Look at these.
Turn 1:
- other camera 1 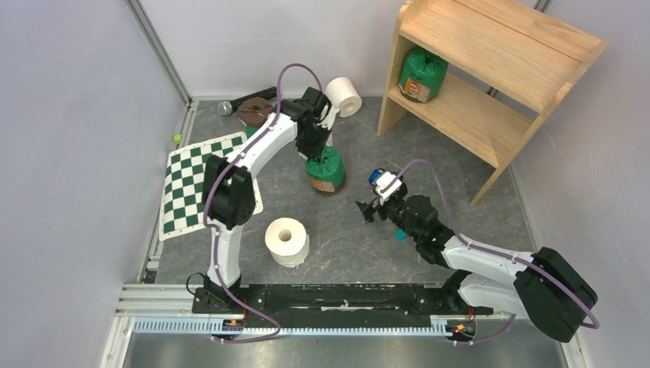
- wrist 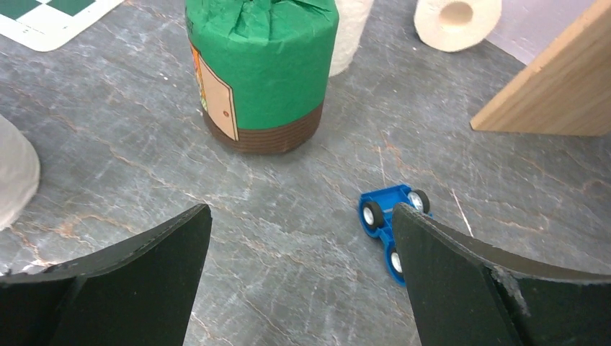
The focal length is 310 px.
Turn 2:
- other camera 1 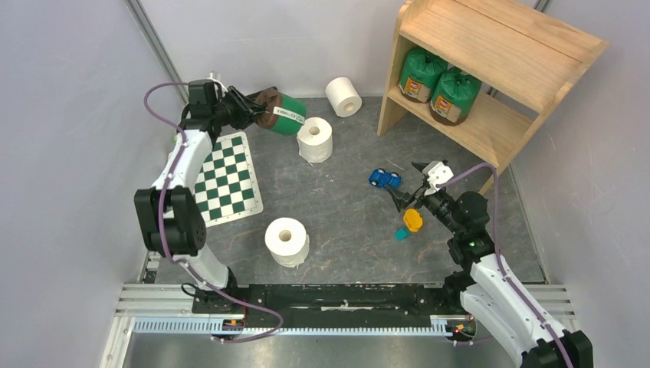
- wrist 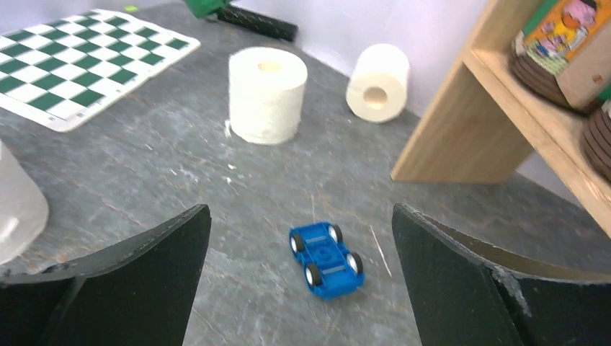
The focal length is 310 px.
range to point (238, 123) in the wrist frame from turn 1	249 mm
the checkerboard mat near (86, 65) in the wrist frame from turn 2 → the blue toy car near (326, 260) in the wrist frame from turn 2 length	531 mm
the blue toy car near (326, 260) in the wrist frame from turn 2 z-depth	340 mm
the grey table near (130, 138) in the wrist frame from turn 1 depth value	288 mm
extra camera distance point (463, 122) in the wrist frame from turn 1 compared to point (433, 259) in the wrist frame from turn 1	278 mm
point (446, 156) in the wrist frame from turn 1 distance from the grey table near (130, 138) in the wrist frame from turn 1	328 mm
